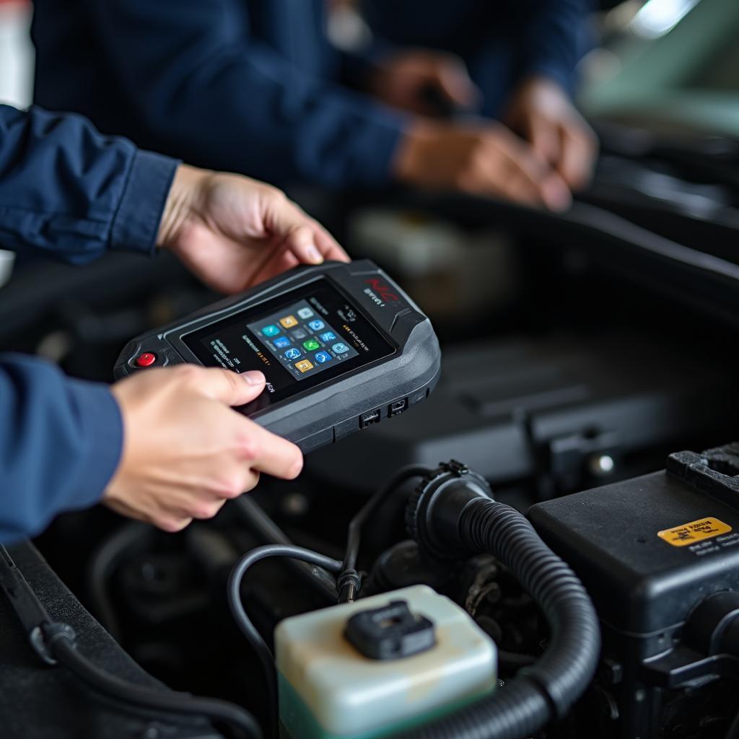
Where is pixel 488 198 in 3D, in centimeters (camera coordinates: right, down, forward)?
(18, -26, 127)

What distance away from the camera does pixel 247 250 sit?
3.02 ft

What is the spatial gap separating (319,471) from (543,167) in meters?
0.78

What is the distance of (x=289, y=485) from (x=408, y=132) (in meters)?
0.71

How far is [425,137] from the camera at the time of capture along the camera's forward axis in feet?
4.53

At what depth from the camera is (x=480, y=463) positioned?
2.78ft

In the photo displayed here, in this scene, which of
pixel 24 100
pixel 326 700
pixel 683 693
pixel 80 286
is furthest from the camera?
pixel 24 100

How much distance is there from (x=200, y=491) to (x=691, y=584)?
0.32 meters

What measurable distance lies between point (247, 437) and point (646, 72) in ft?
5.21

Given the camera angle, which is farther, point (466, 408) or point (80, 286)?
point (80, 286)

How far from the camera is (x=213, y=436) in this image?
1.78ft

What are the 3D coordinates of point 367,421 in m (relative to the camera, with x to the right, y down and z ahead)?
(0.00, 0.04, 0.68)

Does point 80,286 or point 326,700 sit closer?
point 326,700

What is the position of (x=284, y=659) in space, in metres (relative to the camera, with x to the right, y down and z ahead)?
(-0.05, 0.17, 0.51)

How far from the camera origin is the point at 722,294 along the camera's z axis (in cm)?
83

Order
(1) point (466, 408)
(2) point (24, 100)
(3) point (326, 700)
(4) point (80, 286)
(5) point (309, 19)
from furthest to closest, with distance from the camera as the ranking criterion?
(2) point (24, 100)
(5) point (309, 19)
(4) point (80, 286)
(1) point (466, 408)
(3) point (326, 700)

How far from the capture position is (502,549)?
568 millimetres

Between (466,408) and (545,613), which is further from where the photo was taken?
(466,408)

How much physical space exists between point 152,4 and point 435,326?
67cm

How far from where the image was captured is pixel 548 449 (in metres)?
0.86

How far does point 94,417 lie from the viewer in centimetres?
49

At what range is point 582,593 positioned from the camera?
52 centimetres

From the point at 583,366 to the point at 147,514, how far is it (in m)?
0.62
